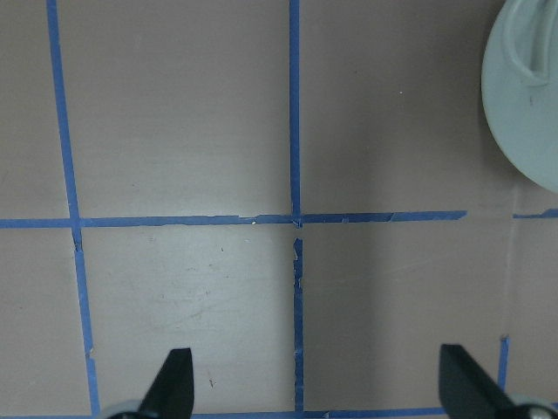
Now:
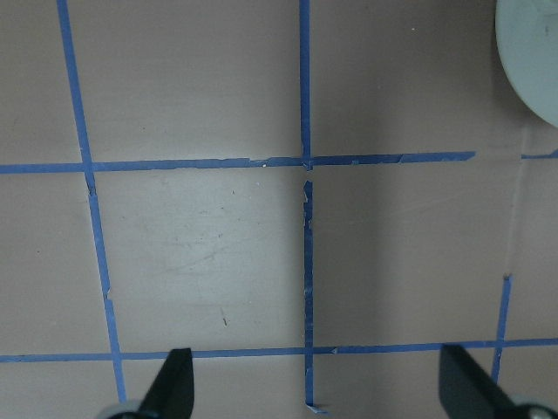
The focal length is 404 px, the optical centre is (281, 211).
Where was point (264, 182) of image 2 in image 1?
[253, 240]
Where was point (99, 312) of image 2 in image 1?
[80, 372]
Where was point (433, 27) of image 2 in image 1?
[421, 90]
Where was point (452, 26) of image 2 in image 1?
[439, 90]
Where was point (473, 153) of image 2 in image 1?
[465, 212]
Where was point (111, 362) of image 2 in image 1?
out of view
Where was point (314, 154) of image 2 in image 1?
[304, 211]
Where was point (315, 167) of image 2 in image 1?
[305, 224]
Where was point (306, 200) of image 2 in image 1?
[296, 258]
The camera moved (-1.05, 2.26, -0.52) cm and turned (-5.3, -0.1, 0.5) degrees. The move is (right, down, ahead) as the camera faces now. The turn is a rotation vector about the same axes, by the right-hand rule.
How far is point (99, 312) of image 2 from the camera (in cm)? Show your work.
Match in image 1: (80, 372)
Lens distortion: small
Without the rotation = (80, 372) rotated by (5.3, 0.1, -0.5) degrees = (88, 332)
Shift in y = 332 − 312 = 20 px
Pixels from centre = 332 − 211 = 121 px
Depth = (focal length × move down − pixels from centre × move ahead) / shift = (404 × 2.26 − 121 × (-0.52)) / 20 = (913.04 − (-62.92)) / 20 = 975.96 / 20 = 48.8 cm
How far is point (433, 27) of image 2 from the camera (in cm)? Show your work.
Match in image 1: (421, 90)
Lens distortion: small
Without the rotation = (421, 90) rotated by (5.3, 0.1, -0.5) degrees = (425, 47)
Shift in y = 47 − 27 = 20 px
Pixels from centre = 47 − 211 = -164 px
Depth = (focal length × move down − pixels from centre × move ahead) / shift = (404 × 2.26 − (-164) × (-0.52)) / 20 = (913.04 − 85.28) / 20 = 827.76 / 20 = 41.4 cm
